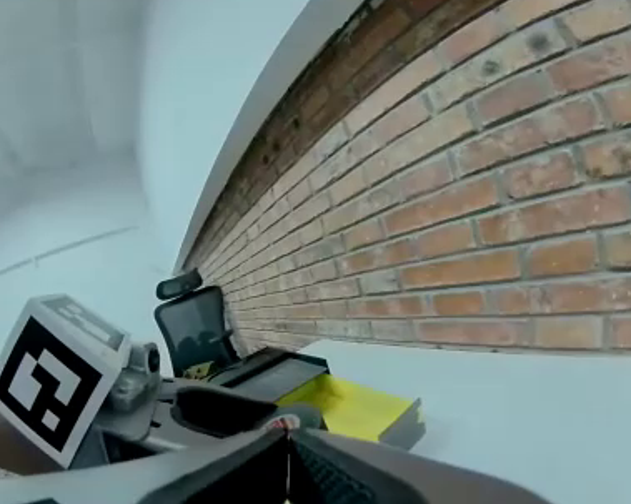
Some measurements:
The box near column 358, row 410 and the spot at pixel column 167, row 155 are 1566 mm apart.
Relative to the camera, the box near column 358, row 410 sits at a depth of 341 mm.
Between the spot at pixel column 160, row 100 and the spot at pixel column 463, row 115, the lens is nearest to the spot at pixel column 463, row 115.
